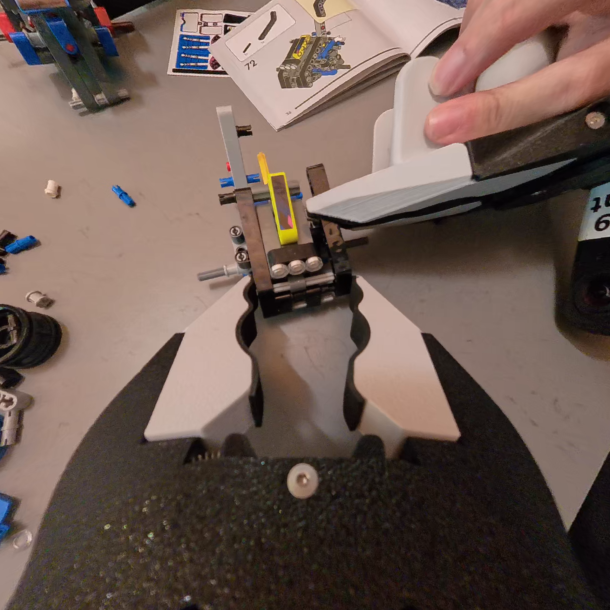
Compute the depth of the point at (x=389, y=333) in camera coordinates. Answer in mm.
It's about 94 mm away.
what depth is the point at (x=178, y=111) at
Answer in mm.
It's roughly 193 mm from the lens.
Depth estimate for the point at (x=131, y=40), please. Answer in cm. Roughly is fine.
The point at (x=131, y=40) sits about 21 cm away.
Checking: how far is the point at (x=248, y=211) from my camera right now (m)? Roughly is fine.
0.13 m, roughly.
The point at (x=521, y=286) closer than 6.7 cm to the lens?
Nope.
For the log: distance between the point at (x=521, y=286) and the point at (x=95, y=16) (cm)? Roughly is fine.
My estimate is 37 cm.
